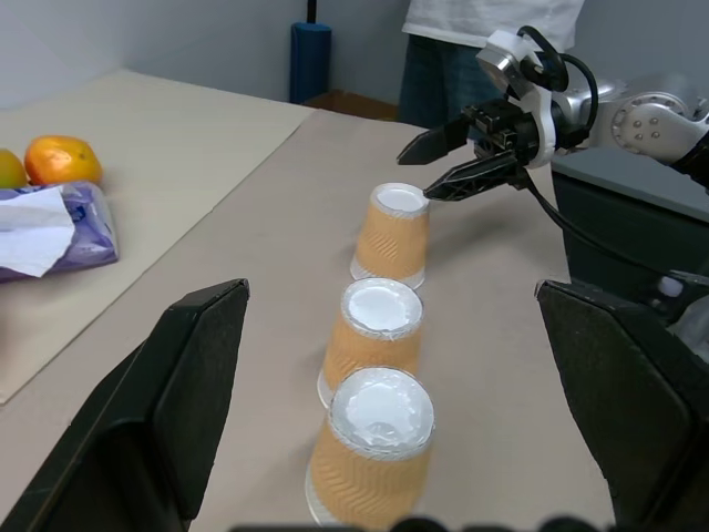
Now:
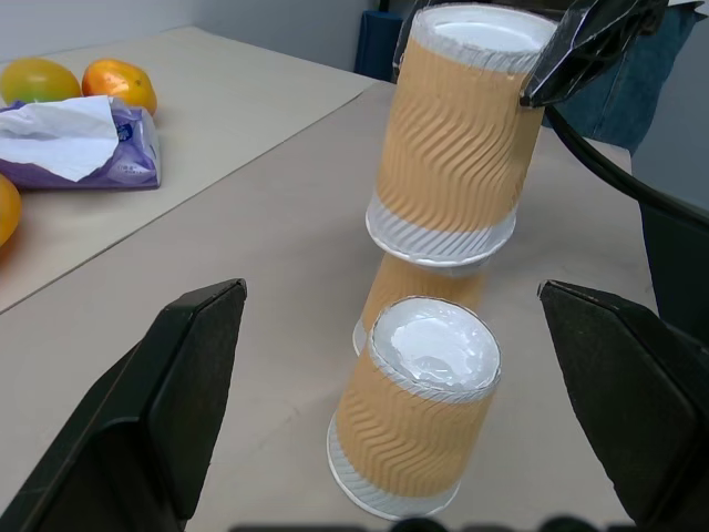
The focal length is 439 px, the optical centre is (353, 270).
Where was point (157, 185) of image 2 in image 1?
[117, 258]
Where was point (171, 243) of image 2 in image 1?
[139, 319]
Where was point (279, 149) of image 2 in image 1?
[228, 200]
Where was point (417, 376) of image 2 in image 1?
[369, 441]
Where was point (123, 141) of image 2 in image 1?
[77, 222]
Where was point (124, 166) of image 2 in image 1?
[82, 248]
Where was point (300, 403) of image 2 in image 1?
[279, 459]
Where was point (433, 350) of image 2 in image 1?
[381, 415]
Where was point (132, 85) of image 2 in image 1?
[76, 160]
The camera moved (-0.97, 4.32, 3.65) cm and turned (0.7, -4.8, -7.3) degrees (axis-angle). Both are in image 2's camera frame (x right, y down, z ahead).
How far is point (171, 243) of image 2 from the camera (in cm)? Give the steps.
Match in image 1: (139, 319)
Lens distortion: small
Corrected for the turn = (139, 319) rotated by (-0.7, 4.8, 7.3) degrees = (178, 298)
Disparity in y = 298 - 243 = 55 px
Pixels from centre = 298 - 270 = 28 px
Depth = (focal length * move down - pixels from centre * move ahead) / disparity = (439 * 4.32 - 28 * 3.65) / 55 = (1896.48 - 102.2) / 55 = 1794.28 / 55 = 32.6 cm
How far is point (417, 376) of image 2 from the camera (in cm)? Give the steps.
Match in image 1: (369, 441)
Lens distortion: small
Corrected for the turn = (369, 441) rotated by (-0.7, 4.8, 7.3) degrees = (384, 451)
Disparity in y = 451 - 376 = 75 px
Pixels from centre = 451 - 270 = 181 px
Depth = (focal length * move down - pixels from centre * move ahead) / disparity = (439 * 4.32 - 181 * 3.65) / 75 = (1896.48 - 660.65) / 75 = 1235.83 / 75 = 16.5 cm
